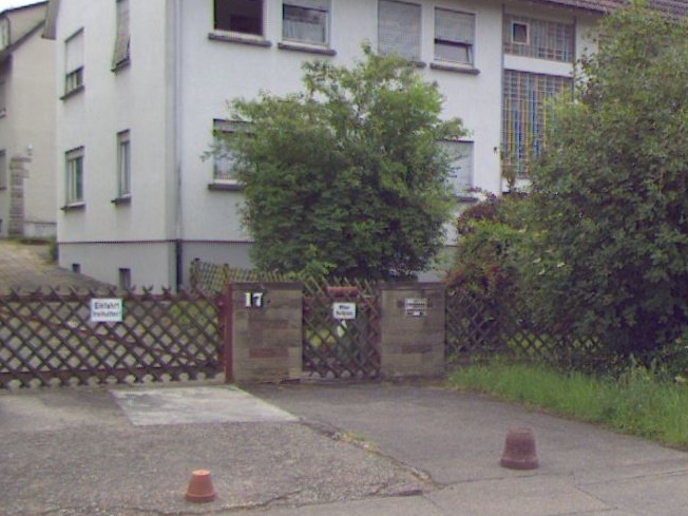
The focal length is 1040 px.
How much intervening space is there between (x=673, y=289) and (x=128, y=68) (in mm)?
14881

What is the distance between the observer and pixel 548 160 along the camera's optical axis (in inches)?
483

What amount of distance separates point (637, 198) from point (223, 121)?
11.2 meters

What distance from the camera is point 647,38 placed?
38.5 feet

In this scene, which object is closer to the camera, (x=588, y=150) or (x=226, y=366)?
(x=226, y=366)

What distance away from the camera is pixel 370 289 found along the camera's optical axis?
13329mm

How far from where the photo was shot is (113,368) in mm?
7705

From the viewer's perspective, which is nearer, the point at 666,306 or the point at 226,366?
the point at 226,366

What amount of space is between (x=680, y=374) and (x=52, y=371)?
510 centimetres

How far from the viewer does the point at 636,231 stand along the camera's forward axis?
37.4 feet

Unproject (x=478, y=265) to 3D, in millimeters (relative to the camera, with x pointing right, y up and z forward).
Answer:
(1912, -93, 14551)

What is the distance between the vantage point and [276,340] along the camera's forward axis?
390 inches

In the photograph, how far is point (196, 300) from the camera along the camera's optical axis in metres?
13.0

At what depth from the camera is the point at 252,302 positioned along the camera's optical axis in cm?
1263

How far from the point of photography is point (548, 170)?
43.1 ft

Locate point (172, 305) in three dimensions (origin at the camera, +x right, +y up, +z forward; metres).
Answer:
(-1.88, -0.53, 12.18)

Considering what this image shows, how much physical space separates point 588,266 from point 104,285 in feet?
20.6

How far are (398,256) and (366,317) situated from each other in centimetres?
96

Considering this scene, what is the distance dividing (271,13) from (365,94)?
5004 millimetres

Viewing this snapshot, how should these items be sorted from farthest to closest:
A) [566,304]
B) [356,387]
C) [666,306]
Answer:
1. [566,304]
2. [666,306]
3. [356,387]

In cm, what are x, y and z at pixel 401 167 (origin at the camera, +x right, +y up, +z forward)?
(96, 140, 1687)

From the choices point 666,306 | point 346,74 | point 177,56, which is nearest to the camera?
point 666,306

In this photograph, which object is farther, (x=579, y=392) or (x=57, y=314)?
(x=57, y=314)
